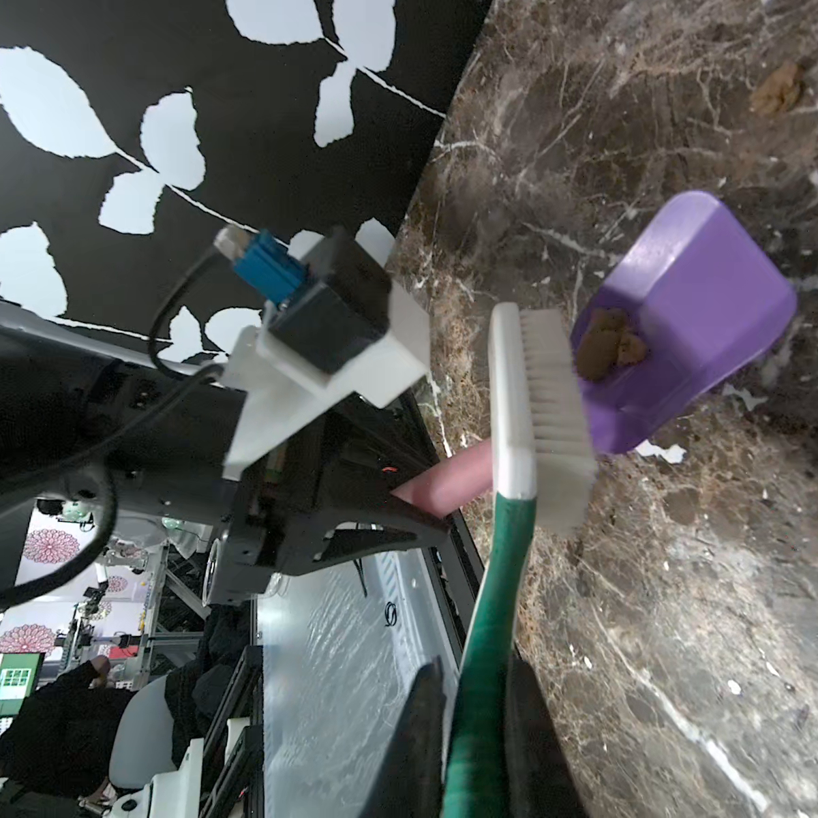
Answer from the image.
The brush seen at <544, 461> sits 5 cm from the gripper's fingertips.
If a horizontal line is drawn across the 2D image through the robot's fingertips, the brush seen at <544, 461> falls above it.
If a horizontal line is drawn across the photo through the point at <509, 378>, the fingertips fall below it.
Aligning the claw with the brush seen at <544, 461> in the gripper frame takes 2 cm to the right and 2 cm up.
